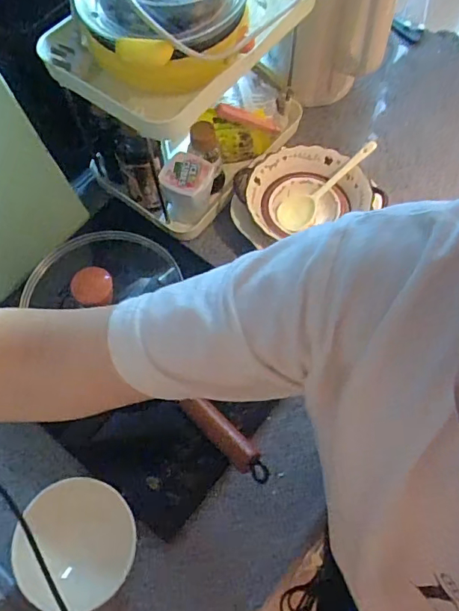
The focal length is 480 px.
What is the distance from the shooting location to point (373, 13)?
63.4 cm

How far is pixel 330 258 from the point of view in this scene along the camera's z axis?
242 mm

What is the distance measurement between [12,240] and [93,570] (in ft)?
1.35

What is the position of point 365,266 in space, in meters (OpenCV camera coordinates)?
(0.065, -0.019, 0.232)

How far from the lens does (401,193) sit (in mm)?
709

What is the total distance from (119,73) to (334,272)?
0.38 m

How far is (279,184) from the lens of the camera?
657mm

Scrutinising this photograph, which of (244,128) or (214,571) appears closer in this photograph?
(214,571)

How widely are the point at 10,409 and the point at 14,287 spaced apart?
372 mm

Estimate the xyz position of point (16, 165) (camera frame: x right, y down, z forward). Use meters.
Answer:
(-0.262, -0.173, 0.594)

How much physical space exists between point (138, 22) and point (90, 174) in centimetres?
26.2

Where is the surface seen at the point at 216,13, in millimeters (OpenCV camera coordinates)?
(-13, -294, 486)

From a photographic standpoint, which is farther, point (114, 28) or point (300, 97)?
point (300, 97)

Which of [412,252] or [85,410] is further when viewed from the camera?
[85,410]

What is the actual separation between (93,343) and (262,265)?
0.13 metres

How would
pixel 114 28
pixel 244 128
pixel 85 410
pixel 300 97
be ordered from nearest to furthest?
pixel 85 410 → pixel 114 28 → pixel 244 128 → pixel 300 97

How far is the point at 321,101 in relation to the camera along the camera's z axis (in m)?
0.77

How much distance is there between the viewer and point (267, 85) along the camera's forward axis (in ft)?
2.39

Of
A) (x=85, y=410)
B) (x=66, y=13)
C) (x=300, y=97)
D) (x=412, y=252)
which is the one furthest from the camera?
(x=300, y=97)

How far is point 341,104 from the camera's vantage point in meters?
0.79

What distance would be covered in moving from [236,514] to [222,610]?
94 millimetres

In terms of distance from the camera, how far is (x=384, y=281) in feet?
0.74

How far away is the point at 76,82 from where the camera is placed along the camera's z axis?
0.50 m
